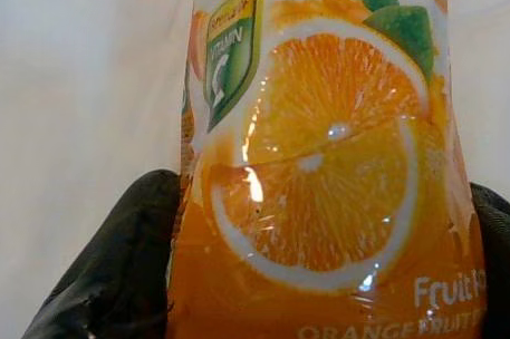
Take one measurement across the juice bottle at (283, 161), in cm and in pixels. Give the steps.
Real span ~ 4.3 cm
Edges: (182, 161), (462, 161)
Apparent span = 462 - 182 = 280 px
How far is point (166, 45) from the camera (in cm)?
12.8
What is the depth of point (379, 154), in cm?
6.3
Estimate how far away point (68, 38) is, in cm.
12.8
